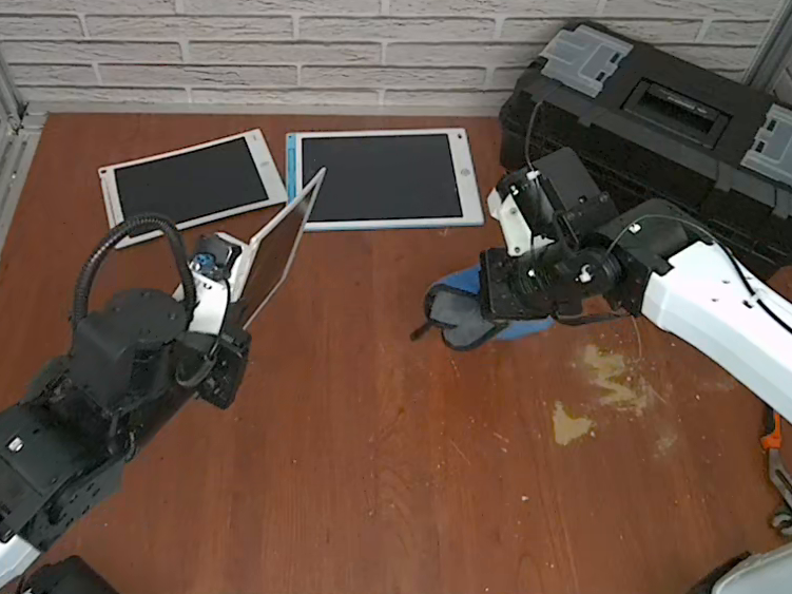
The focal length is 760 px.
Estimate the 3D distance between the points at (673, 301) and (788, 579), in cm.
22.9
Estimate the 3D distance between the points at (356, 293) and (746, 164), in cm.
51.2
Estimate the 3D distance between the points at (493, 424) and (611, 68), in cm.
50.4
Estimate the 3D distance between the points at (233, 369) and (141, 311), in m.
0.13
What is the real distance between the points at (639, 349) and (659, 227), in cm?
45.2
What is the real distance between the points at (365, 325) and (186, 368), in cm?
42.2
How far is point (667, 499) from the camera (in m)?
0.86
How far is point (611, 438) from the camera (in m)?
0.90
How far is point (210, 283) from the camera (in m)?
0.60
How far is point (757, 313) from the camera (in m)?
0.51
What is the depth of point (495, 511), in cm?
85.1
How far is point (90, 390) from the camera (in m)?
0.52
